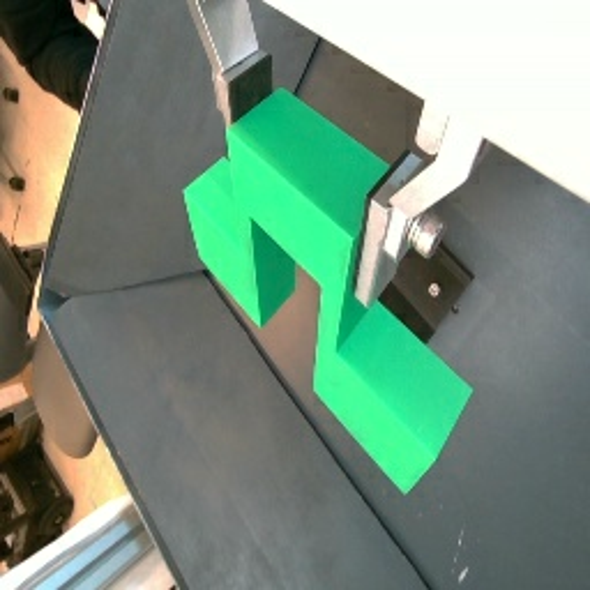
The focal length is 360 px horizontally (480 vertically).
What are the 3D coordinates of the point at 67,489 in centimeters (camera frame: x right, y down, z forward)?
(-187.3, 124.4, 302.3)

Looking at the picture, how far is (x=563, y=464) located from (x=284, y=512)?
290 millimetres

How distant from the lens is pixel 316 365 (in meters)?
0.173

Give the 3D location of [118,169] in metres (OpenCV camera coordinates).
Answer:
(-0.183, -0.101, 0.384)

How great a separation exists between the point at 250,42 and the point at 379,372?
0.112 metres

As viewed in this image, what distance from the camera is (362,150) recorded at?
13.3 centimetres

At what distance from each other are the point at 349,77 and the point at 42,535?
12.370 feet

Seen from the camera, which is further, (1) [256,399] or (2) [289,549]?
(1) [256,399]

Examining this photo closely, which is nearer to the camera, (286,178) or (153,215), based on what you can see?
(286,178)

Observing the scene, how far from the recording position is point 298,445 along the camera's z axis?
1.497 feet

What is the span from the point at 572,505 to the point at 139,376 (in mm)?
492

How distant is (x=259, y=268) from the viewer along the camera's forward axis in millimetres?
183

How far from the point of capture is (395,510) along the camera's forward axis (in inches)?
16.76

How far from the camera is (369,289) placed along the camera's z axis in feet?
0.400

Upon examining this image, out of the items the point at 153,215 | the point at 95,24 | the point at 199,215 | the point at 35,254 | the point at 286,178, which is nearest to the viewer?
the point at 286,178

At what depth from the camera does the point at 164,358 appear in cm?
48.8

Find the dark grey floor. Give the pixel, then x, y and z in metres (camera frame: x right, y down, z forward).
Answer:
(208, 439), at (-0.101, 0.137, 0.454)

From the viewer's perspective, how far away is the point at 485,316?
1.191ft
